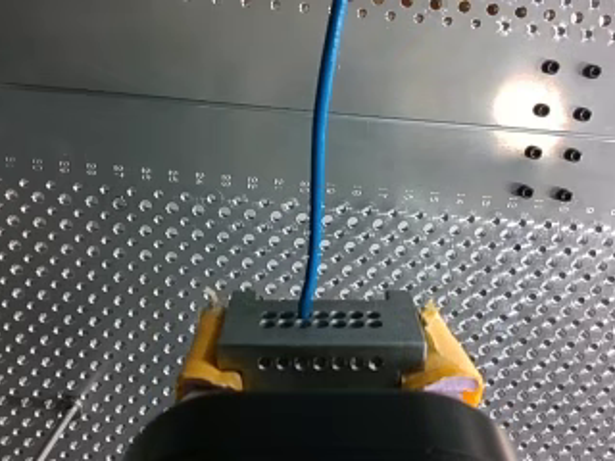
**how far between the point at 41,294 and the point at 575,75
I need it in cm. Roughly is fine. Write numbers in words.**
forty-four centimetres

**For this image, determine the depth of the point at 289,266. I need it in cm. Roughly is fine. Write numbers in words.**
forty-six centimetres

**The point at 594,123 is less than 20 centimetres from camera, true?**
no

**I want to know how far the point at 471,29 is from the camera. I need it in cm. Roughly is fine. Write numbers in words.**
forty-one centimetres

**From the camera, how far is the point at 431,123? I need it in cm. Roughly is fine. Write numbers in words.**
forty-three centimetres

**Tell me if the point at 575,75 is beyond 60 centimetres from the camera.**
no

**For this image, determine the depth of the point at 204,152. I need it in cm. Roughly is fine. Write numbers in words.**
forty-three centimetres

